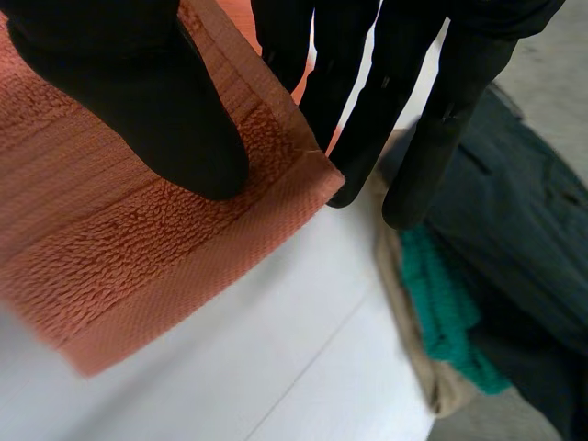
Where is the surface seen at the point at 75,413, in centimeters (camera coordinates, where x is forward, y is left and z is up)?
(16.9, 10.2, -9.3)

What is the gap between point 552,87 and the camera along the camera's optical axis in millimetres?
517

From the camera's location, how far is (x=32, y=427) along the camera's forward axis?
6.30 inches

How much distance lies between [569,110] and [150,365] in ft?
2.038

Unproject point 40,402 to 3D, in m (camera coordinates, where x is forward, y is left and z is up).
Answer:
(0.162, 0.113, -0.084)

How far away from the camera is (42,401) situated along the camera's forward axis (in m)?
0.162

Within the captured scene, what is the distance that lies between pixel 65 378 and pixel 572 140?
0.659 meters

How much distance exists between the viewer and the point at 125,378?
183 millimetres

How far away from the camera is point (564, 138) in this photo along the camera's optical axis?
53.2 centimetres

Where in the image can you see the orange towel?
(110, 248)

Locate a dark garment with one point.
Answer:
(518, 248)

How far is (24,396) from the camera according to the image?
0.520ft

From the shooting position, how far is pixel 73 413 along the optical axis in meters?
0.169

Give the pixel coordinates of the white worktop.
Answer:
(277,367)

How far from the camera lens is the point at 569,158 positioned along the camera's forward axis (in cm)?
53.8
